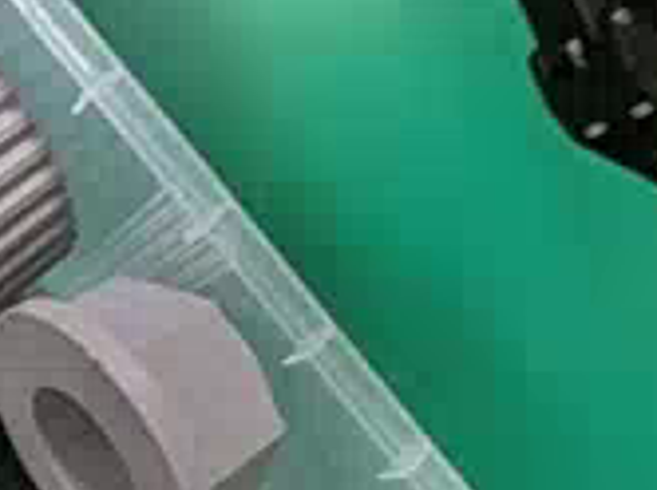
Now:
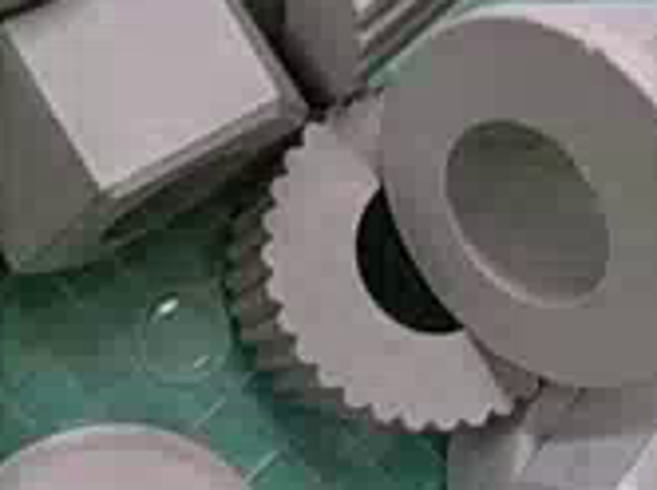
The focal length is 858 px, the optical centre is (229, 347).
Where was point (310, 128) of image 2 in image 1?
out of view
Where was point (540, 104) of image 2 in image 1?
[75, 385]
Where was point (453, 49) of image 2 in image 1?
[17, 330]
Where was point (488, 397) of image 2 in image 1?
out of view
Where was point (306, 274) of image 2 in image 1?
out of view
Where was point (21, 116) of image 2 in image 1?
out of view
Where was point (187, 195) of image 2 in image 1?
out of view
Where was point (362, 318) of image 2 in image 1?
out of view
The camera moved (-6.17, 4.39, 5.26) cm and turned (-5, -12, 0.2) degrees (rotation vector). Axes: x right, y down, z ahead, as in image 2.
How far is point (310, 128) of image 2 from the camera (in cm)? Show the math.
In image 1: out of view, so can't triangulate
Depth ≈ 25.0 cm
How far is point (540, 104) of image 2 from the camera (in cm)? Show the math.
In image 1: (75, 385)
Lens distortion: small
Corrected for the turn = (75, 385) rotated by (5, 12, -0.2) degrees = (256, 310)
Shift in x = 256 − 540 = -284 px
Pixels from centre = 256 − 229 = 27 px
Depth = (focal length × move right − pixels from centre × move ahead) ÷ shift = (858 × (-6.17) − 27 × 5.26) ÷ (-284) = (-5293.86 − 142.02) ÷ (-284) = -5435.88 ÷ (-284) = 19.1 cm
